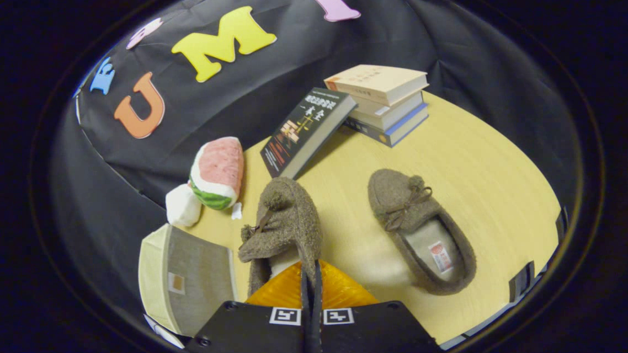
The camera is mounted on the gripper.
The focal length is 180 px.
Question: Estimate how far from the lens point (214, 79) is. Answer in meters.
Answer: approximately 0.493 meters

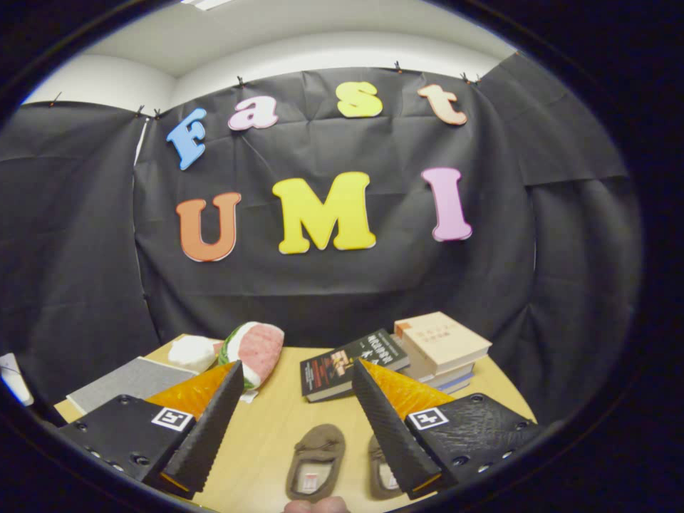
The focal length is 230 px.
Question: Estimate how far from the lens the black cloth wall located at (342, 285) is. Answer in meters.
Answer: approximately 0.815 meters

